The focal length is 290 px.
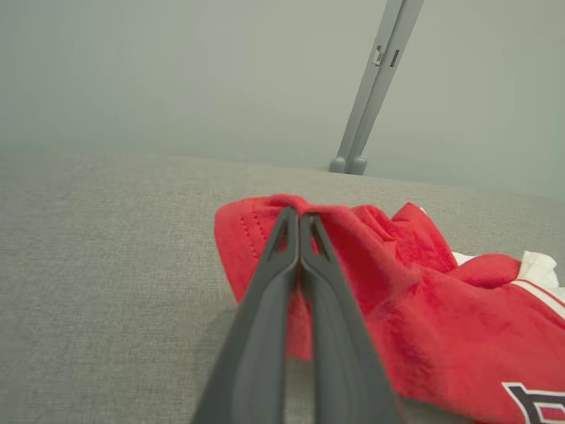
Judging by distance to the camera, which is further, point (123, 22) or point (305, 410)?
point (123, 22)

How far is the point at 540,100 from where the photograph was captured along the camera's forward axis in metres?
0.651

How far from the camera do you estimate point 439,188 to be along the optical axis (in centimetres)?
40.2

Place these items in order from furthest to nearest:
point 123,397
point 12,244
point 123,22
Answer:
point 123,22 → point 12,244 → point 123,397

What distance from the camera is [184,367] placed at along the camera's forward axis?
0.172 metres

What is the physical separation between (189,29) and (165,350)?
50.4cm

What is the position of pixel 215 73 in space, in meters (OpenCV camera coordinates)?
(-0.125, -0.257, 0.532)

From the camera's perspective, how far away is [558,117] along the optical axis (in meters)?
0.685

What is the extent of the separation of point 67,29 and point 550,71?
0.977 meters

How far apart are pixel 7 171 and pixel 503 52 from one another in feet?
2.790

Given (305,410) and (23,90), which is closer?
(305,410)

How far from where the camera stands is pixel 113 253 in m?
0.222

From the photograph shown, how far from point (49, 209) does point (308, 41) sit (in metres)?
0.484

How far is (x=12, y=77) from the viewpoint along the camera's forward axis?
1.586 feet

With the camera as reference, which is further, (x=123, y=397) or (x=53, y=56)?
(x=53, y=56)

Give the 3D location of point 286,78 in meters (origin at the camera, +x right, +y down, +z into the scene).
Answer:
(0.010, -0.261, 0.556)

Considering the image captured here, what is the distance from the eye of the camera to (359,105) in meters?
0.606

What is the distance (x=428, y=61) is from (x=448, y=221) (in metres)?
0.419

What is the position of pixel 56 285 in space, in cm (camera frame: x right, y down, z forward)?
(-15.3, 5.0, 19.5)

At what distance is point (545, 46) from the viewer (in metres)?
0.571

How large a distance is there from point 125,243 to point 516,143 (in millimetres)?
918

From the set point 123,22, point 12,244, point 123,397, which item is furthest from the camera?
point 123,22

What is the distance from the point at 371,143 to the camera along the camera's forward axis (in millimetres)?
683
